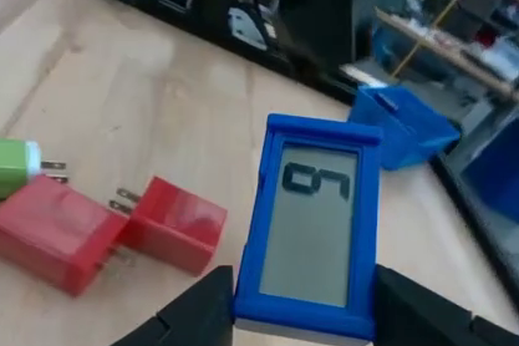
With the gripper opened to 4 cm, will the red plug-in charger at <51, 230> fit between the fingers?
Nope.

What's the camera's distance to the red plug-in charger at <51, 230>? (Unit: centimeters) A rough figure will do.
Approx. 21 cm.

